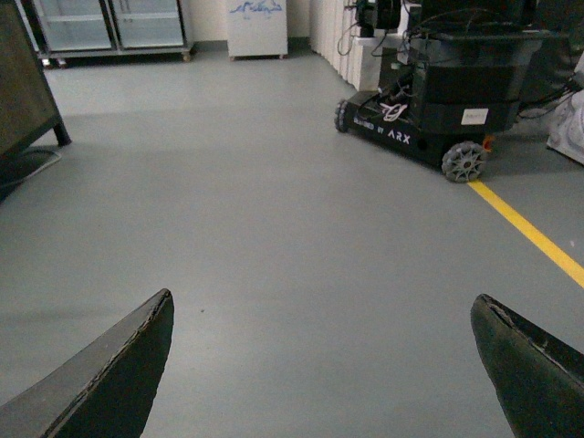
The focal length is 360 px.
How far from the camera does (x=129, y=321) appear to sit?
0.272 ft

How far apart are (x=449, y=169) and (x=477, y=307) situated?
1.306 m

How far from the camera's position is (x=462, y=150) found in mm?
1236

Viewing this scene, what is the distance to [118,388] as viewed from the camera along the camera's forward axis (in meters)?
0.073

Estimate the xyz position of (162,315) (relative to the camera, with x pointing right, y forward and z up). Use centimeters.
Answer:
(-3.2, 9.0, -2.3)

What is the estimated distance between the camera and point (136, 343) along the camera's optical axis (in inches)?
3.06

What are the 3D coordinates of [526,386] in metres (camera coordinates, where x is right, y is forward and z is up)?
(0.052, 0.079, -0.036)

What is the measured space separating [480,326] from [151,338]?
0.083m

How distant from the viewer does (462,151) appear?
123.9cm

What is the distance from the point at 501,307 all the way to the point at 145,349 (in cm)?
8.6

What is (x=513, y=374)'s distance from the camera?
0.083 m

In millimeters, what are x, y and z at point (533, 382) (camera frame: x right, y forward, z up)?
(52, 77, -34)

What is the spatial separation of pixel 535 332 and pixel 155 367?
0.089m

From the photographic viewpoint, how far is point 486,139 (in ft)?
4.135

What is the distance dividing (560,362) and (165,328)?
0.291 ft

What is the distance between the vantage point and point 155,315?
8.6 centimetres

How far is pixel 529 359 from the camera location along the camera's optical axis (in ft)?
0.255
